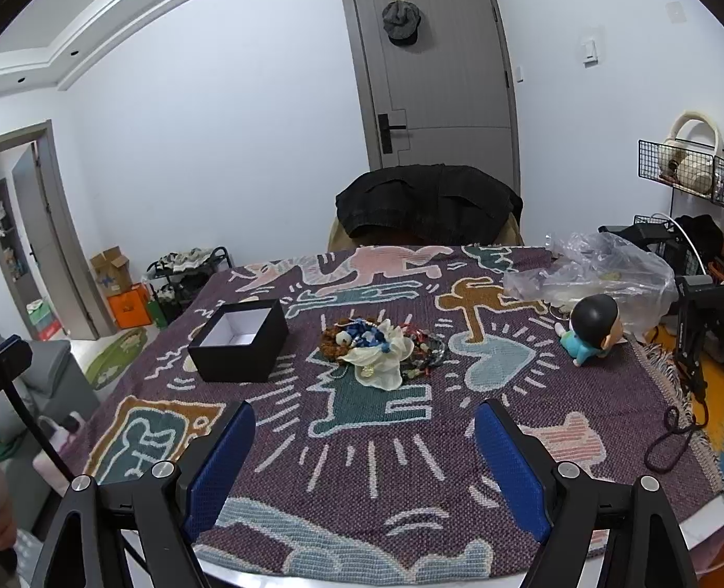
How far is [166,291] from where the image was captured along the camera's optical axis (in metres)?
2.03

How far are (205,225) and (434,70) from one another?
174.5 centimetres

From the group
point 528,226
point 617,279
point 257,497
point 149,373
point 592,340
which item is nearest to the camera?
point 257,497

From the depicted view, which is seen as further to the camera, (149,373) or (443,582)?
(149,373)

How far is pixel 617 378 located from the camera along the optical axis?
28.4 cm

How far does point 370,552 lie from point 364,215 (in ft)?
2.47

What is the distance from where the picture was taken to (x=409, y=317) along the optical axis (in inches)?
18.70

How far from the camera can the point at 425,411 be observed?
0.31 metres

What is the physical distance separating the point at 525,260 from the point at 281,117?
164.5 centimetres

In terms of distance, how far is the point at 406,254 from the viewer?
651mm

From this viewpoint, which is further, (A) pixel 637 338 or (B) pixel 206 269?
(B) pixel 206 269

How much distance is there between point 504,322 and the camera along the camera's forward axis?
42.5 centimetres

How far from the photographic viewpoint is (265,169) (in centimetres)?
180.0

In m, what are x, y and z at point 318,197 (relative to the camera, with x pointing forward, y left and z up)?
(1.870, 0.262, 0.582)

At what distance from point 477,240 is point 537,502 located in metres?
0.76

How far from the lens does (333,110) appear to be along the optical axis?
1617 millimetres

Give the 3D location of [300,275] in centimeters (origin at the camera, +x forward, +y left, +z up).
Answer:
(68.4, 13.3, 4.1)

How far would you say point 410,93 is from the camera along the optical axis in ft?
5.02

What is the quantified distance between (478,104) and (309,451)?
189.2 centimetres

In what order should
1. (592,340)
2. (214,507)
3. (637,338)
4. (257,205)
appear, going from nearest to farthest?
1. (214,507)
2. (592,340)
3. (637,338)
4. (257,205)

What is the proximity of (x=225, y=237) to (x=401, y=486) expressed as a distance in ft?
6.89

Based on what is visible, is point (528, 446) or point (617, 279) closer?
point (528, 446)

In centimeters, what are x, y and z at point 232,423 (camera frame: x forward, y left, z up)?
(9.2, 4.2, -4.1)
